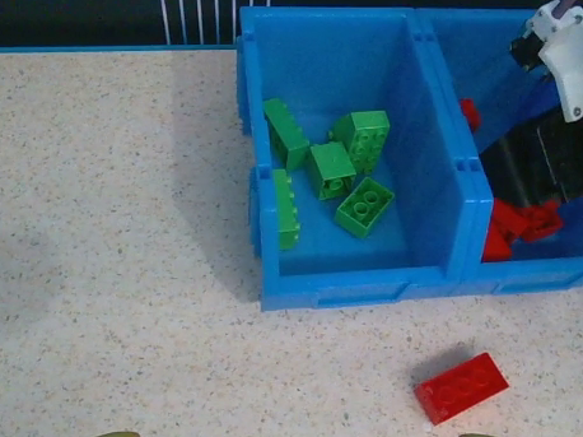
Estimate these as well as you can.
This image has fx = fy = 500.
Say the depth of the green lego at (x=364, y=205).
43.8 cm
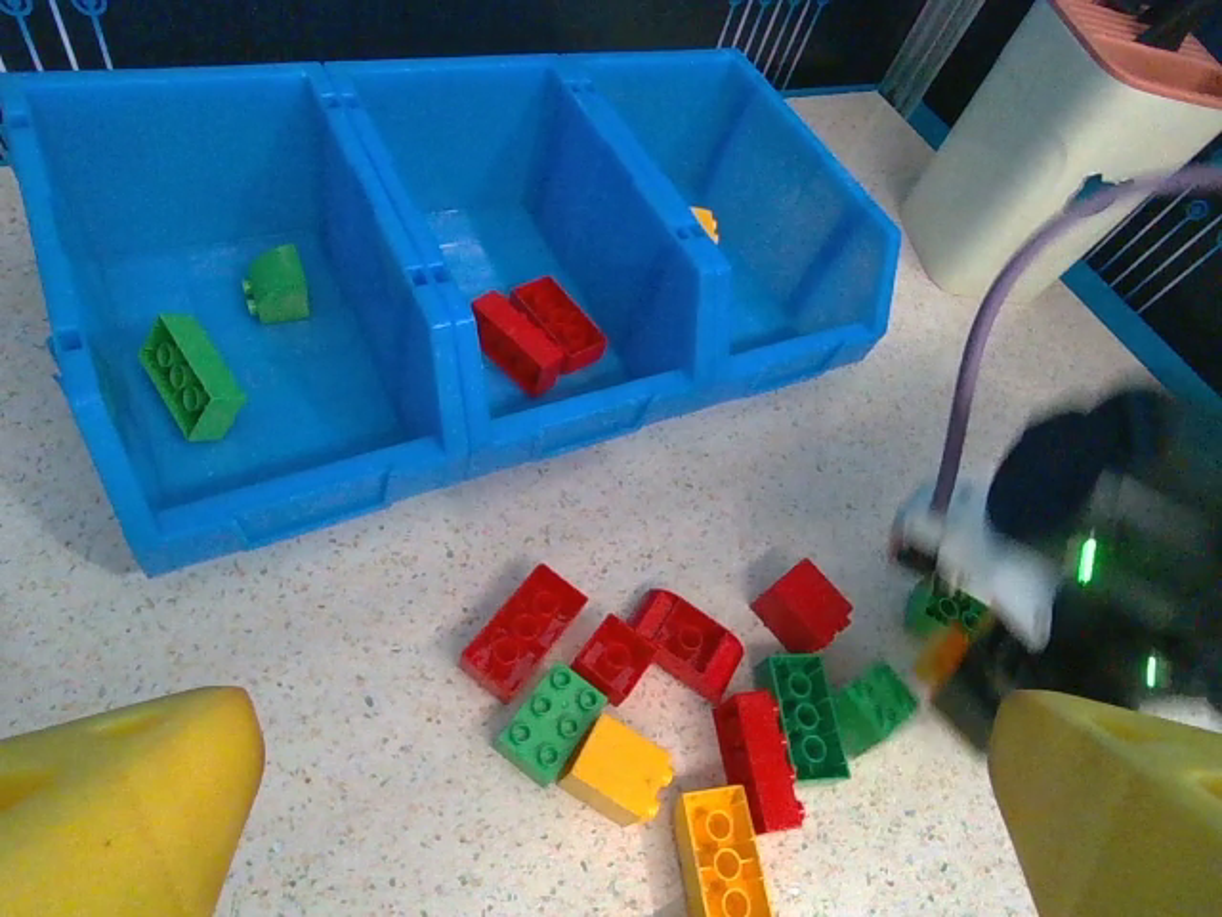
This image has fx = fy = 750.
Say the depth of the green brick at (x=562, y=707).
35.5 cm
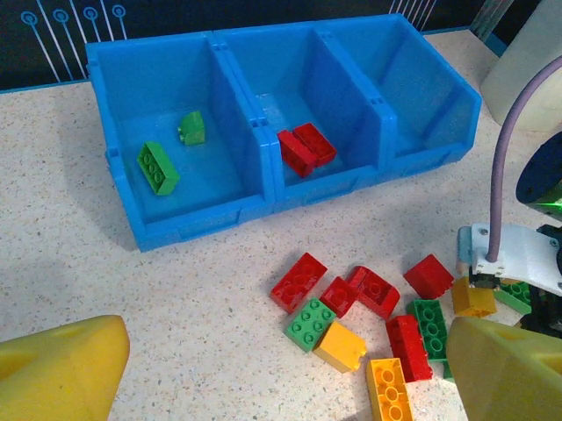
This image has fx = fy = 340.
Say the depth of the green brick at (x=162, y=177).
40.8 cm
